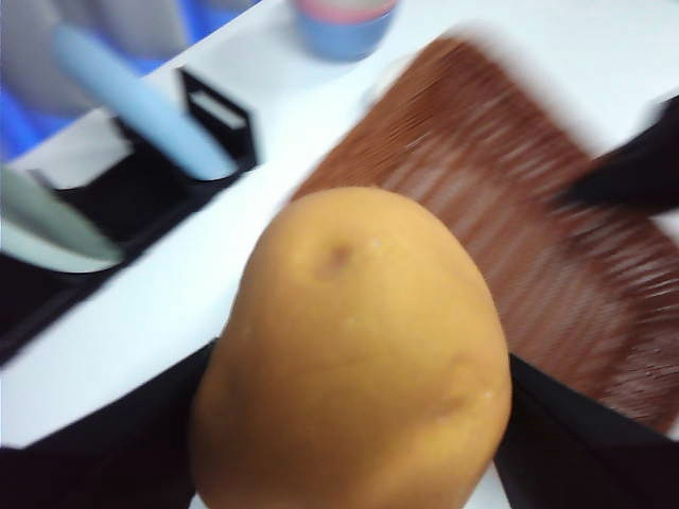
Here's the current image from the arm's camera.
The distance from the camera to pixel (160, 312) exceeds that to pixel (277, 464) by 15.5 inches.
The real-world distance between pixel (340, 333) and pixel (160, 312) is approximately 17.3 inches.
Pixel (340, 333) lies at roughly 3.0 inches from the camera.
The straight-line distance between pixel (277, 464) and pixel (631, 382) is 14.6 inches.
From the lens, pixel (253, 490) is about 3.2 inches away.
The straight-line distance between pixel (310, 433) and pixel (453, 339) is 1.1 inches.
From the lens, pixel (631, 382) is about 14.4 inches away.
